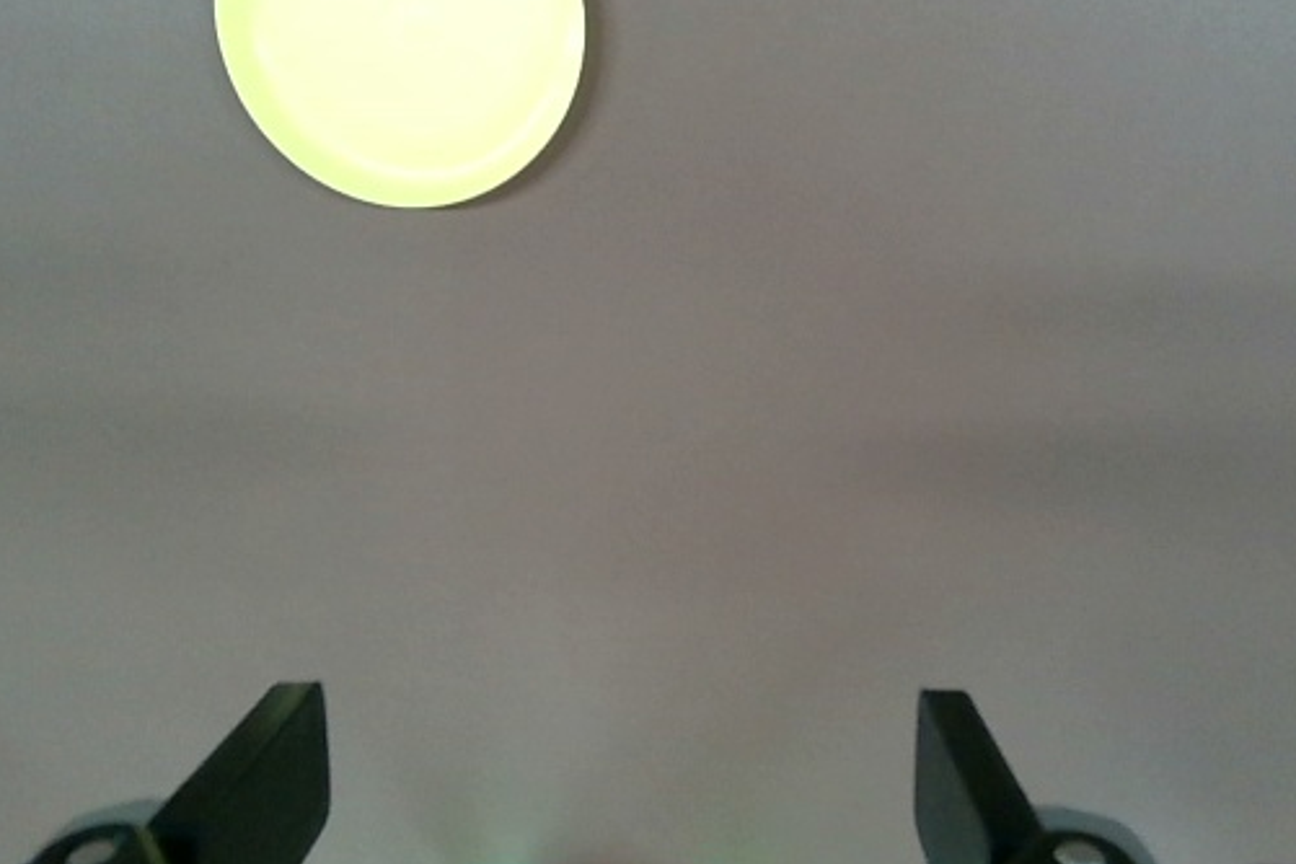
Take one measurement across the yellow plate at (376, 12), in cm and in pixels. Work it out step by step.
Real size: about 18.5 cm
Edge pixels: (216, 12), (583, 12)
Size in the image = 583 - 216 = 367 px
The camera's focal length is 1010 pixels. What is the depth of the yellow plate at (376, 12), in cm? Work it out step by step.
Depth = focal length * real size / size in the image = 1010 * 18.5 / 367 = 50.9 cm
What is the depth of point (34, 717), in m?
0.65
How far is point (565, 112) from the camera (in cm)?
52.7
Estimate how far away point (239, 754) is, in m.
0.13
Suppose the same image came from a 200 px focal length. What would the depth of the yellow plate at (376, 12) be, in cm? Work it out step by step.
Depth = focal length * real size / size in the image = 200 * 18.5 / 367 = 10.1 cm
